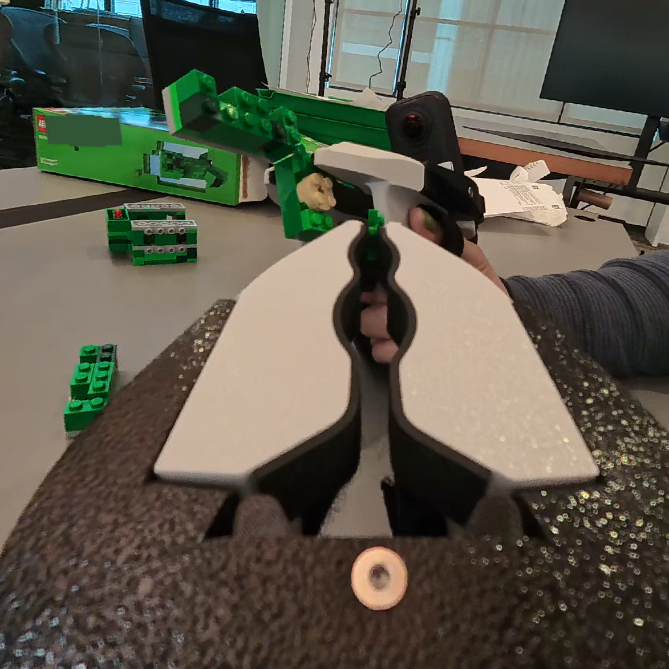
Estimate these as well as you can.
Say how much deeper the green brick strip at column 90, row 384 sits than the spot at column 328, row 384. In cm, please. Format: JSON
=> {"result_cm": 15.0}
How far does the spot at column 125, row 656 lie from the point of view of this shot (cm)? Format: JSON
=> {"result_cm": 5.2}
Which one is closer to the lens, the spot at column 652, row 96 or the spot at column 570, row 433, in this image? Format: JSON
=> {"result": "spot at column 570, row 433"}
Measure how far the green brick strip at column 90, row 384 and the spot at column 125, row 656 are from each other. In cm, please. Format: JSON
=> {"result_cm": 20.1}
Find how much deeper the spot at column 17, row 493 is than the long green lego assembly at column 241, row 120 in this image. In cm, please. Format: JSON
=> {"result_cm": 4.7}
Camera distance of the spot at column 297, row 330 (cm)? Format: JSON
=> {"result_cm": 9.0}
What's the straight distance from the long green lego assembly at column 241, row 120 over to the spot at column 570, row 433 (cm)? Format: JSON
=> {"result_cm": 13.6}
What's the z-distance of the spot at column 531, row 471 from the camera (cm)? Format: JSON
=> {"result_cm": 6.6}
